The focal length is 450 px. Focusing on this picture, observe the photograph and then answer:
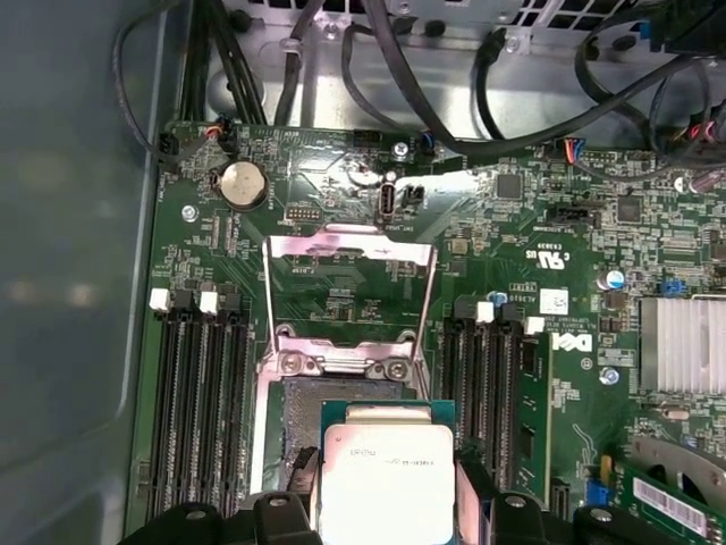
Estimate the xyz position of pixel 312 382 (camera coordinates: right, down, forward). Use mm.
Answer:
(-21, 45, 196)

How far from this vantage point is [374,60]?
8.97 inches

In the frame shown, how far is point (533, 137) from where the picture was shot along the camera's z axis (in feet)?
0.667

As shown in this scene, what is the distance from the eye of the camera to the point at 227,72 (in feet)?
0.719

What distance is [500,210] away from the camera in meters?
0.210

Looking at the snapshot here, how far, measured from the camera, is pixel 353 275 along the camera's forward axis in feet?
0.672

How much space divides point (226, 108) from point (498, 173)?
0.137 meters

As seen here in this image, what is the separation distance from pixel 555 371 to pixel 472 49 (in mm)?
165

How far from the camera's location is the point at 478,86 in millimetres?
221

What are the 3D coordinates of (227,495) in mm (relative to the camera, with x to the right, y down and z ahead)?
(-58, 94, 193)

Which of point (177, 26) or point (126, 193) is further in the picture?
point (177, 26)

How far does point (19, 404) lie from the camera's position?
0.423 feet

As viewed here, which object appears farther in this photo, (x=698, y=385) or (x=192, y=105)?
(x=192, y=105)

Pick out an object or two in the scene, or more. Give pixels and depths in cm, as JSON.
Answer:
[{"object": "socket", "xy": [297, 417], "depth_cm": 19.5}, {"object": "metal load plate", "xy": [348, 285], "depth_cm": 20.4}, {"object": "cpu", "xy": [386, 463], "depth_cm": 14.4}]

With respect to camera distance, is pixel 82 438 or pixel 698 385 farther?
pixel 698 385

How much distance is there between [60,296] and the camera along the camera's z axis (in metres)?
0.144

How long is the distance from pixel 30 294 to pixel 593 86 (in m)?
0.233

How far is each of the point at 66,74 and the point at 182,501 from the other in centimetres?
16.9
